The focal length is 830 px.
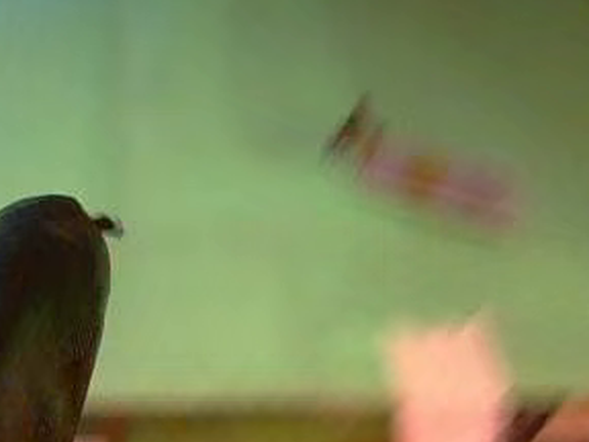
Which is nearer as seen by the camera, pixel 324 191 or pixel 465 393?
pixel 465 393

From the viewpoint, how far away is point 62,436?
8.4 cm

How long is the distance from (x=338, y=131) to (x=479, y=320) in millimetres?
130

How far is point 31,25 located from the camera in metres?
0.44

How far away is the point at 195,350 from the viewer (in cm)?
30.5

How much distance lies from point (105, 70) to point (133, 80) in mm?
17

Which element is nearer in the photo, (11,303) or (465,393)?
(11,303)

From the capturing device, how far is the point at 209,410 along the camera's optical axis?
0.949 ft

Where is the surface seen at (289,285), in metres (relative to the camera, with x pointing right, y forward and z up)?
(-0.002, 0.339, -0.027)

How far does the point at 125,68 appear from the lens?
1.411ft

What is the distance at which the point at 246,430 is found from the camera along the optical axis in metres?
0.29

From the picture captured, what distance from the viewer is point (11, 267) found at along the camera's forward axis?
3.04 inches

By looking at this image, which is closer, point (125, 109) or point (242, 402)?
point (242, 402)

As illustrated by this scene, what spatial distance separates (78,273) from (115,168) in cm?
28.8

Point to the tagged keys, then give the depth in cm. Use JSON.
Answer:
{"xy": [414, 170], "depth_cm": 41.5}

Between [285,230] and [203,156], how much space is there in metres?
0.06

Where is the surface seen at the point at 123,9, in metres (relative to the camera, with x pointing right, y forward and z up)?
(-0.101, 0.476, 0.125)

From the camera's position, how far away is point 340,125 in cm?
43.1
